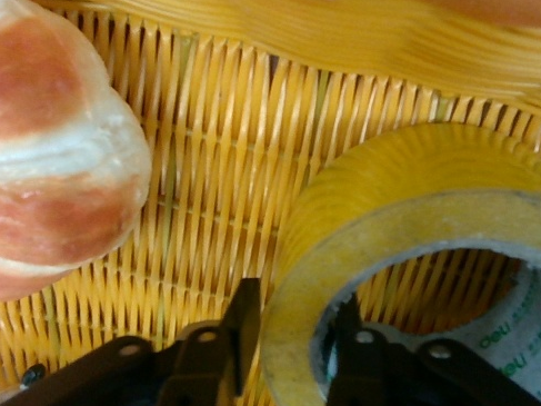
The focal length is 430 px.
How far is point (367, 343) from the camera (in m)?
0.12
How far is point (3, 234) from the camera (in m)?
0.11
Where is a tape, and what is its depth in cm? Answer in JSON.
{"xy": [462, 264], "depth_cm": 17.3}
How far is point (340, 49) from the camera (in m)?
0.12
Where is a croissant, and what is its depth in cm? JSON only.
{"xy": [34, 165], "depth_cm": 10.6}
